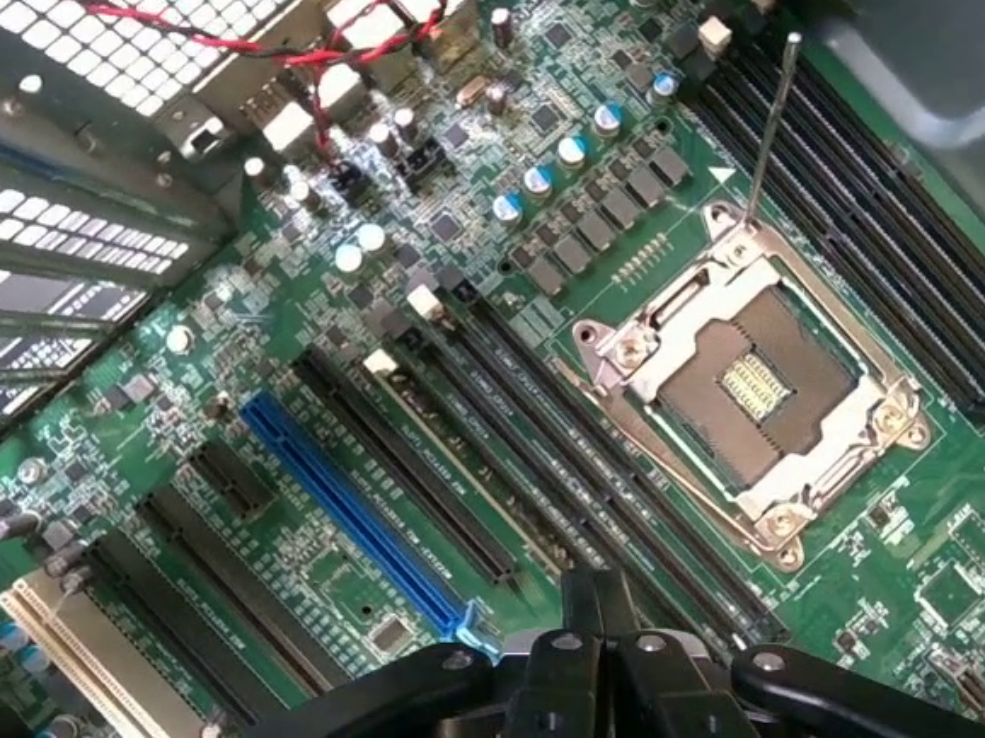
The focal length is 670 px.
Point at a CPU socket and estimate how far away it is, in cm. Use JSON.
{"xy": [743, 379], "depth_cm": 21.1}
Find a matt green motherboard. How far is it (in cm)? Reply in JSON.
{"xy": [495, 353], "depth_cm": 20.8}
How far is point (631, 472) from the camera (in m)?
0.204
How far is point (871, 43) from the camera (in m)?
0.206
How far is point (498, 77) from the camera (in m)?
0.211
